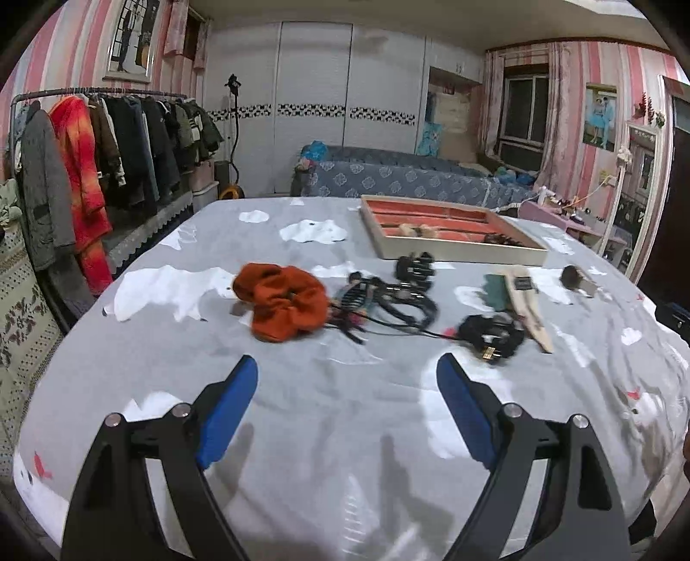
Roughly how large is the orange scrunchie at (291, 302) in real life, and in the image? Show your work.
Real span ≈ 6.5 cm
Opposite edges: (270, 264), (295, 335)
Span in pixels = √((295 - 270)² + (335 - 264)²) = 75 px
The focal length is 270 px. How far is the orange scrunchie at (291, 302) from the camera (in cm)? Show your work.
Distance = focal length × real span / span in pixels = 270 × 6.5 / 75 = 23.4 cm
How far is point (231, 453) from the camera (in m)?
0.131
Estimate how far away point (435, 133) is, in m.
3.197
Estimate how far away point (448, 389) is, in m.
0.099
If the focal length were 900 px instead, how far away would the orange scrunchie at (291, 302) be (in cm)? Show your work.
Distance = focal length × real span / span in pixels = 900 × 6.5 / 75 = 78.0 cm
